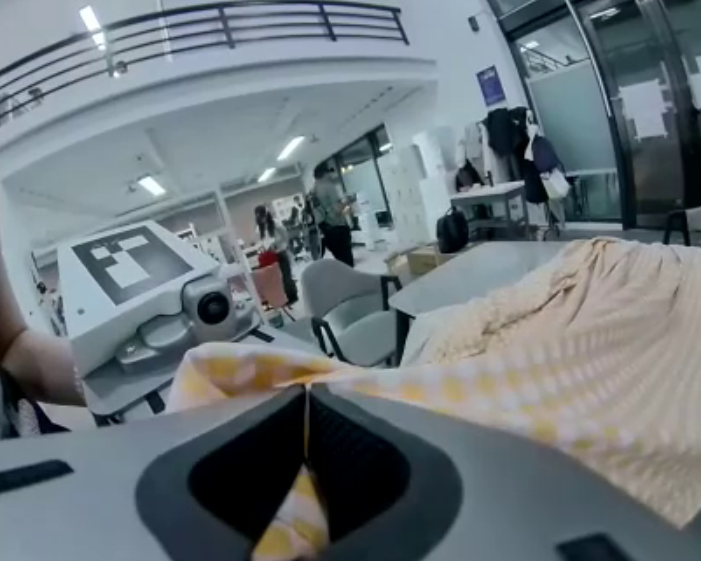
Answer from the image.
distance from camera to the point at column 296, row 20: 2.25 meters.
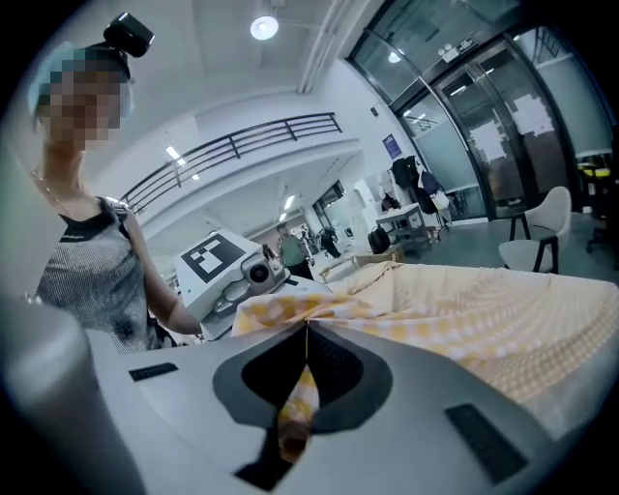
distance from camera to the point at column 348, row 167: 3.67 meters.
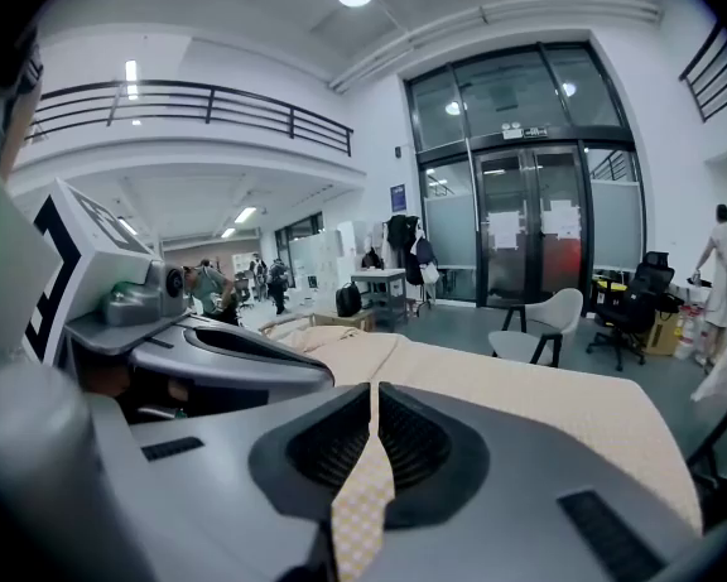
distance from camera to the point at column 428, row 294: 3.26 meters.
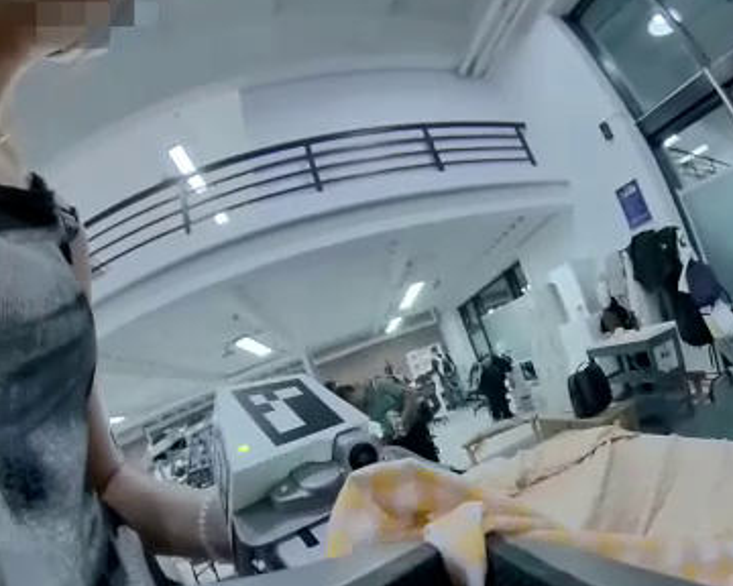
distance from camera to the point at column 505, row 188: 3.16 meters.
